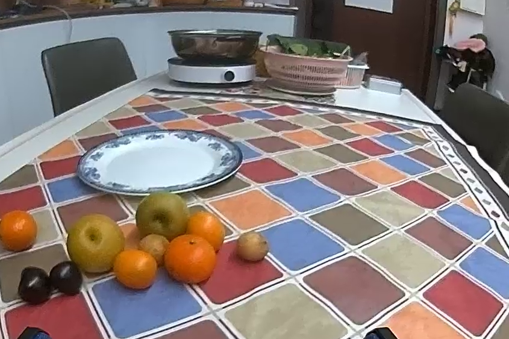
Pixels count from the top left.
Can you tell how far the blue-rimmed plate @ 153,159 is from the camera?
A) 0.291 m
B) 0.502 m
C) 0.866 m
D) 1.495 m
B
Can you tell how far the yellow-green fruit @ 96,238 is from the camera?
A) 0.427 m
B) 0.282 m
B
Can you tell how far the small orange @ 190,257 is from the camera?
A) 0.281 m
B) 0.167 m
A
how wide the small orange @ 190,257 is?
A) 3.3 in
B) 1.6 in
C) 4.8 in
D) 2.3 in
B
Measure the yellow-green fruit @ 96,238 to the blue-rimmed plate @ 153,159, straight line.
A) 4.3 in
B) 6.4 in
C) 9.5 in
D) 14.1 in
C
